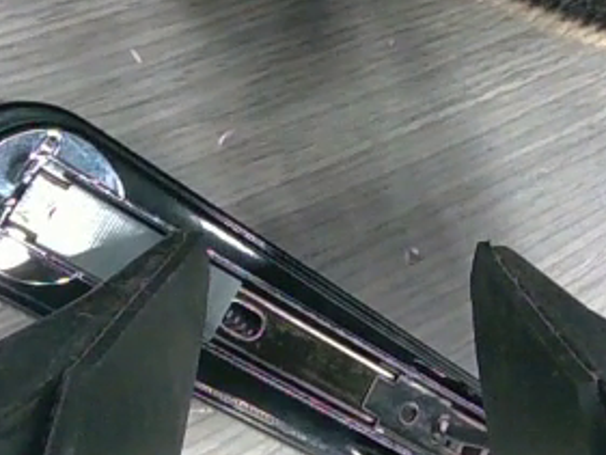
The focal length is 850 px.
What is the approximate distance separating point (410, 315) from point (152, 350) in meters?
0.099

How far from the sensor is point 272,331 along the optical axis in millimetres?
179

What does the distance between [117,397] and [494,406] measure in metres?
0.058

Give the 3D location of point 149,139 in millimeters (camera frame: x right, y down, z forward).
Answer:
(-31, -18, 174)

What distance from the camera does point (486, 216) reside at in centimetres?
21.0

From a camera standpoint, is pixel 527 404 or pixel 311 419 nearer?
pixel 527 404

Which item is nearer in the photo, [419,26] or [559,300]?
[559,300]

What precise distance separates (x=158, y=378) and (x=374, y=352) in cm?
8.1

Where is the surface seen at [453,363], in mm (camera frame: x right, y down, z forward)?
(36, 32, 203)

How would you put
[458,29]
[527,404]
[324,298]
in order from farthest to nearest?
[458,29]
[324,298]
[527,404]

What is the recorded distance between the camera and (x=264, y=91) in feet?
0.605

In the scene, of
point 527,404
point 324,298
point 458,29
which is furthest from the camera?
point 458,29

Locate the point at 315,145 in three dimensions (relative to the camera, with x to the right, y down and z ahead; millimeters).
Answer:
(3, -19, 190)

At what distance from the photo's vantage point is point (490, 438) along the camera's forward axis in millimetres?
129

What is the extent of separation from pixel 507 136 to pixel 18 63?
0.118 m

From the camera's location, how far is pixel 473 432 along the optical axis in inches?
7.83

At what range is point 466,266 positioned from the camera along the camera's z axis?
8.18 inches

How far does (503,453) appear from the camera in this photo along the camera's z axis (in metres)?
0.120

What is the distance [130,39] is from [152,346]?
0.266ft

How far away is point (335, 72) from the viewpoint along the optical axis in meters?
0.191

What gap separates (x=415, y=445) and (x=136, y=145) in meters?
0.091

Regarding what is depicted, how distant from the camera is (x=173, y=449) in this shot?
12.9 cm
